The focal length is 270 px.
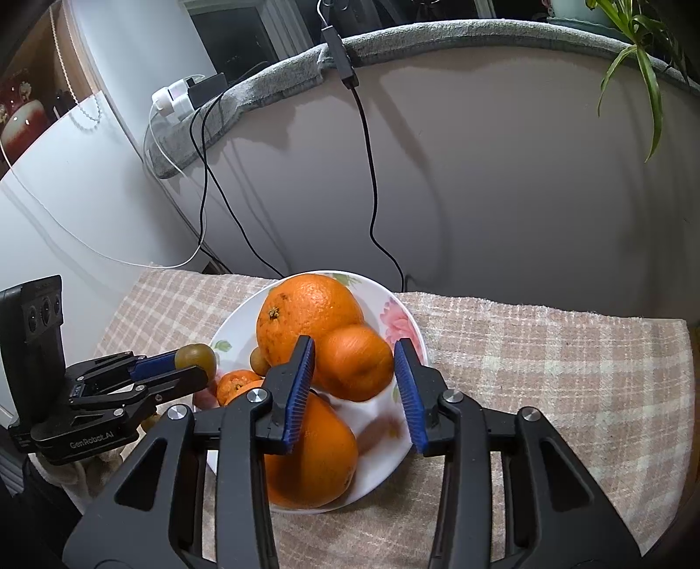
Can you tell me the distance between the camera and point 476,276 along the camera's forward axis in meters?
0.367

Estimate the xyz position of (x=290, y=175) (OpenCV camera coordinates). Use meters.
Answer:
(-0.083, -0.137, 0.342)

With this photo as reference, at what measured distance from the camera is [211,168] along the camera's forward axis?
37.4 cm

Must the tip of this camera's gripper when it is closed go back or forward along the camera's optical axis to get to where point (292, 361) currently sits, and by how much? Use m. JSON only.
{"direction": "back", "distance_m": 0.034}

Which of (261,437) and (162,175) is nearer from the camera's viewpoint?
(261,437)

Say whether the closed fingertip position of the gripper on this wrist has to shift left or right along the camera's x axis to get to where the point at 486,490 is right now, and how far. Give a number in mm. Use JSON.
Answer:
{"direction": "right", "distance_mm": 29}

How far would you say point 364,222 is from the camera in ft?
1.200

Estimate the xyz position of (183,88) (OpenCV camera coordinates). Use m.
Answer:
(-0.270, -0.303, 0.289)

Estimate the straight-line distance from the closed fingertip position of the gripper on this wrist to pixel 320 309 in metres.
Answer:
0.034

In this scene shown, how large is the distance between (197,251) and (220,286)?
0.329 m

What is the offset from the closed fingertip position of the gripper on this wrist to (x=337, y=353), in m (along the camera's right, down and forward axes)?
(-0.007, -0.005, -0.020)

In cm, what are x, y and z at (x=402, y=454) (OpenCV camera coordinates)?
(2.5, 8.8, 11.1)

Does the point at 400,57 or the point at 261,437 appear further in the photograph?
the point at 400,57

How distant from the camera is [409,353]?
102 millimetres

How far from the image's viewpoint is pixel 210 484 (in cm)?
14.7

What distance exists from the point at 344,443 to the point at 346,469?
0.042 ft

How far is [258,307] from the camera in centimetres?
21.9

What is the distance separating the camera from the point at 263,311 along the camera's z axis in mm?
168

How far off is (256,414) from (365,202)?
30.6cm

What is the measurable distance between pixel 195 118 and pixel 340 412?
1.330 ft

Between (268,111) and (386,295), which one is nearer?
(386,295)

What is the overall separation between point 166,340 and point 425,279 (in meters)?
0.384

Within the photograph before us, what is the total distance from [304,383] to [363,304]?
0.105 m

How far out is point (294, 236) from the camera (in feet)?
1.463

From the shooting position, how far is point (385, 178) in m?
0.299

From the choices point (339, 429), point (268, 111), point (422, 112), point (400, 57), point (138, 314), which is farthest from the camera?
point (138, 314)

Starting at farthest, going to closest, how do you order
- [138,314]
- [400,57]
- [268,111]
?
[138,314] > [268,111] > [400,57]
